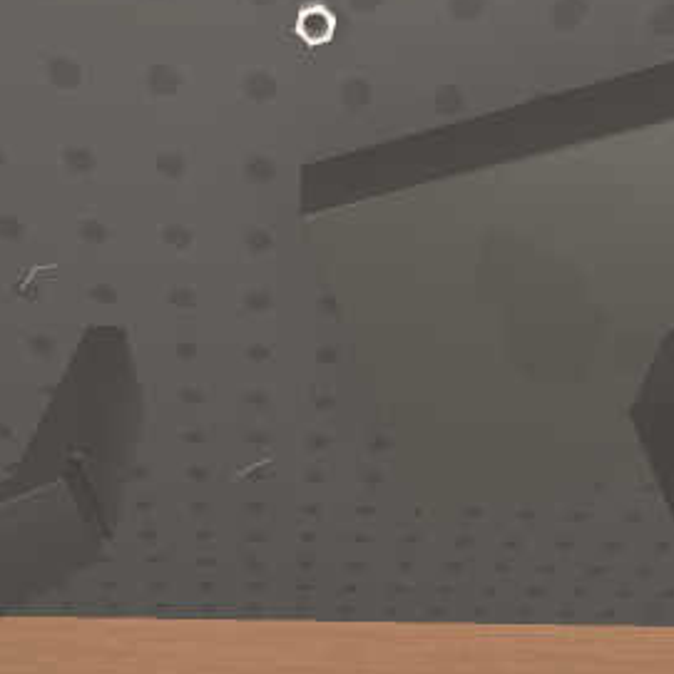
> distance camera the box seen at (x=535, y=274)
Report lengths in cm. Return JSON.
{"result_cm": 20.0}
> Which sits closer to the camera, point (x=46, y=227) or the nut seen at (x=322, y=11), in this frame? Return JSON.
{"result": "nut seen at (x=322, y=11)"}
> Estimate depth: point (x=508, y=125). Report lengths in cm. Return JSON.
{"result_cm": 18.5}
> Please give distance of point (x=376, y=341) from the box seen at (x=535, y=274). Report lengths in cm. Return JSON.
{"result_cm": 5.4}
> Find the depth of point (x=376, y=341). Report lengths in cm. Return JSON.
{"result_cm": 21.8}
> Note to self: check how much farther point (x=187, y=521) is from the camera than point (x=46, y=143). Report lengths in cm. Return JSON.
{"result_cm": 14.9}
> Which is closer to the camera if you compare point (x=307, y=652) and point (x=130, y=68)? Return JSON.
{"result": "point (x=130, y=68)"}
